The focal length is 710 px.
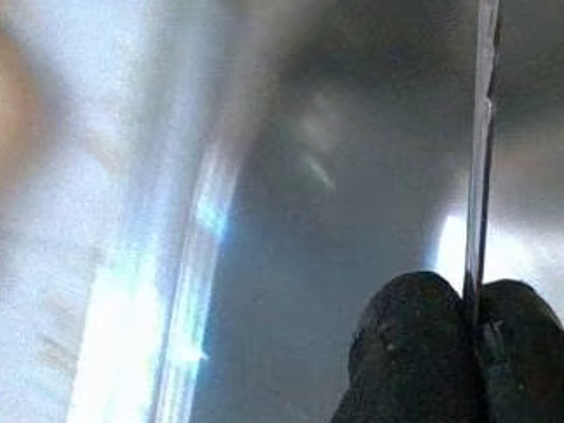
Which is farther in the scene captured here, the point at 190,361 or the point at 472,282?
the point at 190,361

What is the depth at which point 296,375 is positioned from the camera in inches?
14.14

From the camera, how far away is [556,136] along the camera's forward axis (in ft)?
1.102

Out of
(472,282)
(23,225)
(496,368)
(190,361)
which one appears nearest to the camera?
(496,368)

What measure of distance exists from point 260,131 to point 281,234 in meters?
0.052

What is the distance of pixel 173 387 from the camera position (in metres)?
0.392

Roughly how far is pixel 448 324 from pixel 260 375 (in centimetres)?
28.7

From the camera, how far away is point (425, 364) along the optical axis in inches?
2.77

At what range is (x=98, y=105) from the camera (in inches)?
17.22

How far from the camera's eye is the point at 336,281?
0.368 m

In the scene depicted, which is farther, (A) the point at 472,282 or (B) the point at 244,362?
(B) the point at 244,362

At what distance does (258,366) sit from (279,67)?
15.0 cm

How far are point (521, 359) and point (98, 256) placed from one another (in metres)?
0.384

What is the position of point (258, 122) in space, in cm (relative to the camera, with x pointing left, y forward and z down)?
(1.1, 36.5, -4.4)

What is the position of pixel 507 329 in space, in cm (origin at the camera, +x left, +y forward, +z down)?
(-2.5, 7.4, 1.3)

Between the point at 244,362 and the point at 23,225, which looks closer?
the point at 244,362

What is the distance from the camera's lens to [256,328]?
0.357 metres

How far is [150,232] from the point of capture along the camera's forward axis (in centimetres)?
43.7

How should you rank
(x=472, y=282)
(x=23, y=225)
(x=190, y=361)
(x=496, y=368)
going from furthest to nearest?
(x=23, y=225) > (x=190, y=361) > (x=472, y=282) > (x=496, y=368)

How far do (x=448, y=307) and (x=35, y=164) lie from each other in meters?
0.365

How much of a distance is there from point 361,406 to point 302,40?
28.5 cm

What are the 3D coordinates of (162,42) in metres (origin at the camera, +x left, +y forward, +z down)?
(0.071, 0.452, -0.102)

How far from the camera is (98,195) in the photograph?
433mm
